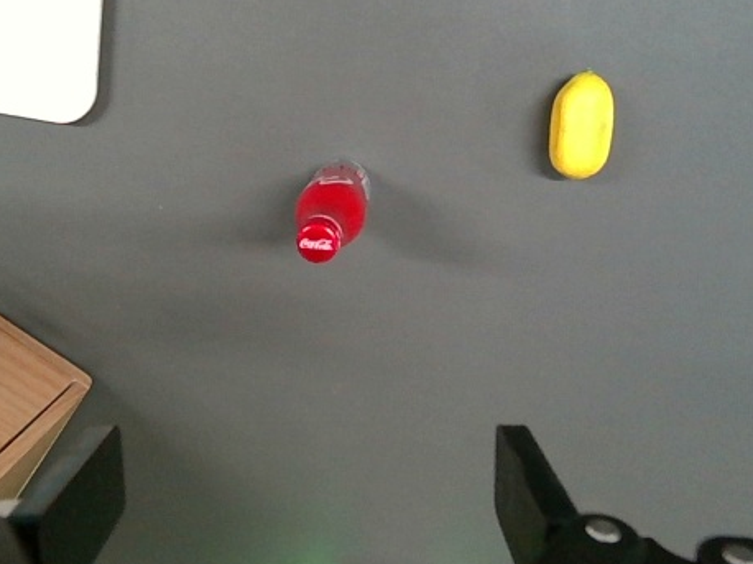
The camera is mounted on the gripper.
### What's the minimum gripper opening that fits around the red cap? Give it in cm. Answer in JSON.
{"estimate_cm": 2.7}

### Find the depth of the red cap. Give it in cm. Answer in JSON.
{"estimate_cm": 39.9}

